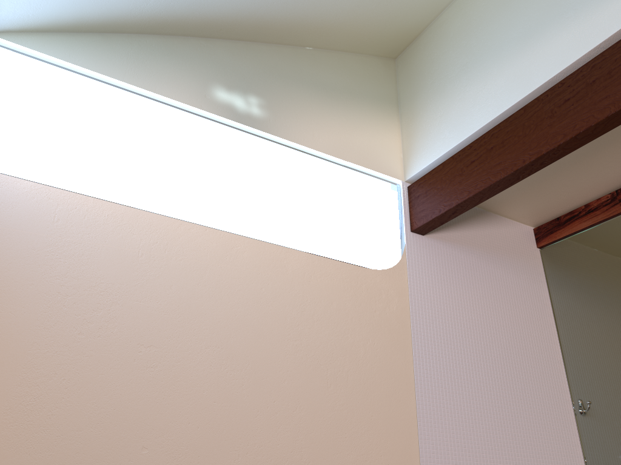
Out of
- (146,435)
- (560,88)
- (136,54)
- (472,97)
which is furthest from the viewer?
(472,97)

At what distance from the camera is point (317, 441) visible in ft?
6.78

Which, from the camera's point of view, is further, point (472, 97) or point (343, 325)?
point (472, 97)

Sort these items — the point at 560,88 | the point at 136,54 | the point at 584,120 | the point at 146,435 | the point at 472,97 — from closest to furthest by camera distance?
the point at 146,435 → the point at 584,120 → the point at 560,88 → the point at 136,54 → the point at 472,97

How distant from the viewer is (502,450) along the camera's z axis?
2.51 meters

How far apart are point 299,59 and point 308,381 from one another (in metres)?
1.82

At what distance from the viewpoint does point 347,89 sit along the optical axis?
310 cm

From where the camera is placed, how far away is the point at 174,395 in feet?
6.11

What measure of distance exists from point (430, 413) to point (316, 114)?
1.61 metres

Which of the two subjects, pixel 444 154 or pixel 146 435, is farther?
pixel 444 154

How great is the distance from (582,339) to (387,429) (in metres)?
1.37

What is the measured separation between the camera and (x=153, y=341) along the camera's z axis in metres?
1.90

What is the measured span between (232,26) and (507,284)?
2.02 m

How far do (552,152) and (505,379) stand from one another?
1174mm

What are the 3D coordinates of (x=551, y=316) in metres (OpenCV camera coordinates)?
(1.39, 0.36, 3.11)

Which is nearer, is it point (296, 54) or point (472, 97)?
point (472, 97)

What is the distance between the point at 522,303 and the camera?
303 cm

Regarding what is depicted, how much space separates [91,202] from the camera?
200 centimetres

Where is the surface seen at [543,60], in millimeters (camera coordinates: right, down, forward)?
(1003, -837, 2317)

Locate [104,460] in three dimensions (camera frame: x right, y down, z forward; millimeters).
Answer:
(-645, 648, 1683)

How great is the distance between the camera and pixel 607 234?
2955 millimetres

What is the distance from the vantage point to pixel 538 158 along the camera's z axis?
2194 millimetres

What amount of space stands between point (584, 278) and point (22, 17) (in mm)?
3012
